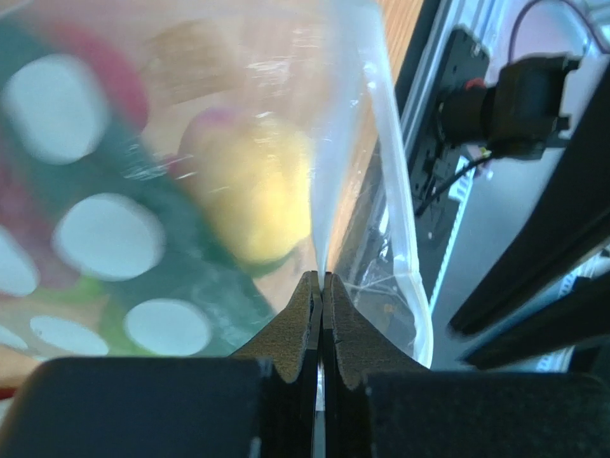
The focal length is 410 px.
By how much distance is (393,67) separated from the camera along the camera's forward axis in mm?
418

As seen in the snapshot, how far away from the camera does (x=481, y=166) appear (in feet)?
1.705

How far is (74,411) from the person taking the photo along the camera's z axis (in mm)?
31

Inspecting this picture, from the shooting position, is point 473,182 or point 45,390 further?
point 473,182

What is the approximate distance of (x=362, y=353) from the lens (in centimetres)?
8.0

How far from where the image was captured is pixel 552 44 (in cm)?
57.3

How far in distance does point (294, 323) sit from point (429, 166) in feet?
1.301

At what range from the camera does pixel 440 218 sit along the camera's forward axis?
1.590 feet

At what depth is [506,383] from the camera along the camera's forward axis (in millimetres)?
32

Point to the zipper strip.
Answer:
(394, 191)

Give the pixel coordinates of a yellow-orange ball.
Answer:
(260, 186)

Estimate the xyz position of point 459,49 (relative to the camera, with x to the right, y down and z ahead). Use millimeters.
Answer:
(172, -201, 452)

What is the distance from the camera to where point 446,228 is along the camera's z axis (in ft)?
1.623

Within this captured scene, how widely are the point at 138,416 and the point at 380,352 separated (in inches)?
2.26

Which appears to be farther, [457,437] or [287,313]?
[287,313]

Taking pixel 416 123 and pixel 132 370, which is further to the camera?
pixel 416 123

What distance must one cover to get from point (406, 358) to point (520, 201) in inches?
23.61

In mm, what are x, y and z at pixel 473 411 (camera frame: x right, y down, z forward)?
(13, 14, 30)

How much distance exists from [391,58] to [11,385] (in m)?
0.416
